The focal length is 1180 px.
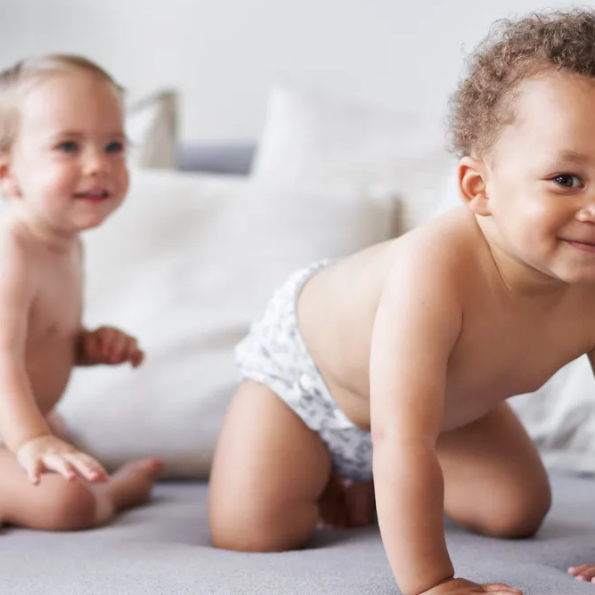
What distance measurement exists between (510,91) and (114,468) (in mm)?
837

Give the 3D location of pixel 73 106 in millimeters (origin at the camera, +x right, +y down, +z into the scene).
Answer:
(-284, -242, 1491)

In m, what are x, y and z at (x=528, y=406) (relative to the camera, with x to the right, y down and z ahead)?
(0.31, 0.14, 1.57)

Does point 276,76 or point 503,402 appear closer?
point 503,402

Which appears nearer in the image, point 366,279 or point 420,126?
point 366,279

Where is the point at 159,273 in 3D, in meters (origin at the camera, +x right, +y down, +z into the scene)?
(-0.21, -0.04, 1.77)

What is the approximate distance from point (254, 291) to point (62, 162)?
0.38m

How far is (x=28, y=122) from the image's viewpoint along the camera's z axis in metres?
1.51

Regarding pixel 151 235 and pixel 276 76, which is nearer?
pixel 151 235

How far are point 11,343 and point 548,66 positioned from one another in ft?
2.37

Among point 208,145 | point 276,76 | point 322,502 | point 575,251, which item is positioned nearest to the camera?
point 575,251

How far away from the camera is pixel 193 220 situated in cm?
179

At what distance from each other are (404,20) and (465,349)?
170 centimetres

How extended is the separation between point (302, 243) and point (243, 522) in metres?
0.58

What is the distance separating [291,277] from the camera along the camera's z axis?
1.43m

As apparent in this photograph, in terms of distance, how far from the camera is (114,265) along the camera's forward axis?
1.78 metres

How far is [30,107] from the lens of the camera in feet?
4.97

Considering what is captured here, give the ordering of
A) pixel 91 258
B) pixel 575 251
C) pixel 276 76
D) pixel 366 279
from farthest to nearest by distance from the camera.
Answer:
pixel 276 76
pixel 91 258
pixel 366 279
pixel 575 251

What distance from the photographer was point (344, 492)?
1.47 metres

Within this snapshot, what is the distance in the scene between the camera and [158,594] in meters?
1.02

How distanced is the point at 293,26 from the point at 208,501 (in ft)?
5.38

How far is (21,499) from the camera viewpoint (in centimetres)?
136

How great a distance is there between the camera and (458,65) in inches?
106
